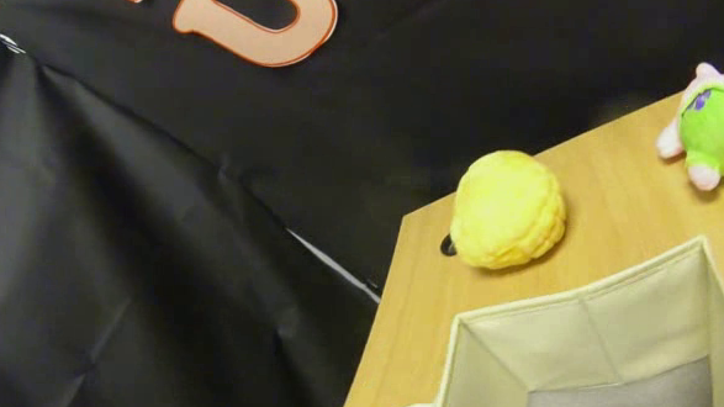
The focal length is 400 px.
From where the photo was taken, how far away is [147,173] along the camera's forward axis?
0.85m

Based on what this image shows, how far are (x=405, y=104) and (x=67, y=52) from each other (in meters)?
0.86

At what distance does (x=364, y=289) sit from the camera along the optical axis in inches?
42.58

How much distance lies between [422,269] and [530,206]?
278 mm

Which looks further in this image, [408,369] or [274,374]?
[274,374]

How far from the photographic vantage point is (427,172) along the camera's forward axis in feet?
2.74

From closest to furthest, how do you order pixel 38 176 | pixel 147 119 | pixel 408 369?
pixel 408 369, pixel 38 176, pixel 147 119

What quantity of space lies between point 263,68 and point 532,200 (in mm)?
576

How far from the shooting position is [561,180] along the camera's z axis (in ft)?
1.88

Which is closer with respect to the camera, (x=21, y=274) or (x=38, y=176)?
(x=21, y=274)

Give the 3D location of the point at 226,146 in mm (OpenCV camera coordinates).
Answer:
(-315, -168, 931)

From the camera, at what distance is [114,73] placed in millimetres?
829

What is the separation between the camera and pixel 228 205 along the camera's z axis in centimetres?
90.7

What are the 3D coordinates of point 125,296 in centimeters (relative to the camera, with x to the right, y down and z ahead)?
(-48.1, 20.5, 70.3)

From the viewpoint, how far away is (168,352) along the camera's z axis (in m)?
0.70

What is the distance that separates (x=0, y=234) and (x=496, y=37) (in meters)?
1.04

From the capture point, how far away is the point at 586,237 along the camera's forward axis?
0.46 m

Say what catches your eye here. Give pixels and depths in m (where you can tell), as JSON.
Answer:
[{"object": "green plush toy", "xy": [718, 131]}, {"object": "yellow plush", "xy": [507, 209], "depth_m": 0.462}, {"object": "storage box", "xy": [604, 387]}, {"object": "wooden bench", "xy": [649, 201]}]
